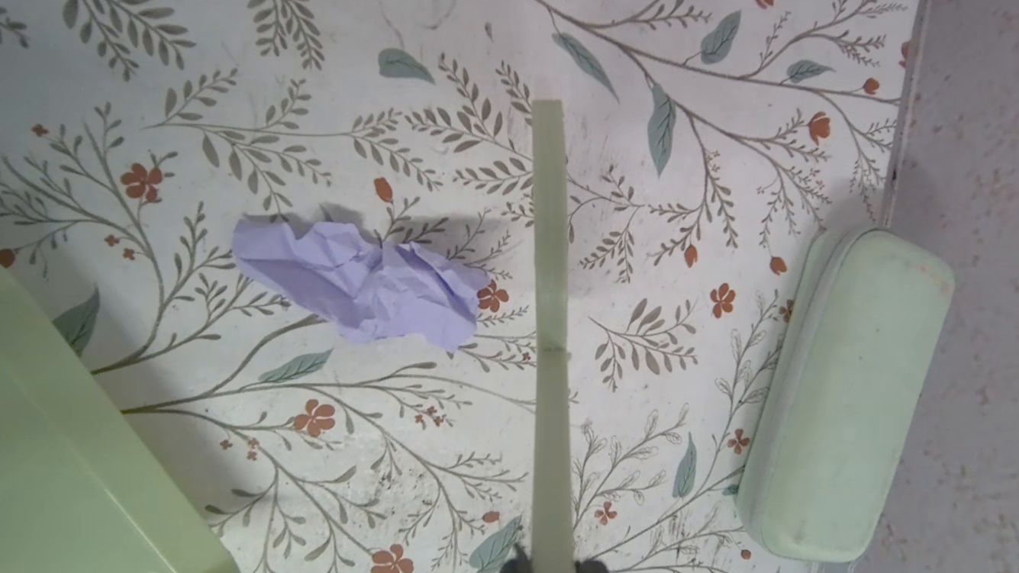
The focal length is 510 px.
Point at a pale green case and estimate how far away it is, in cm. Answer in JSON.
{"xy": [843, 392], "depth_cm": 25.9}
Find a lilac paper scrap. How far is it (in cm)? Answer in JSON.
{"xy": [361, 286], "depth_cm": 22.0}
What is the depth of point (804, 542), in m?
0.263
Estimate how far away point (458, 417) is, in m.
0.241
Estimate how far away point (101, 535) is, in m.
0.190
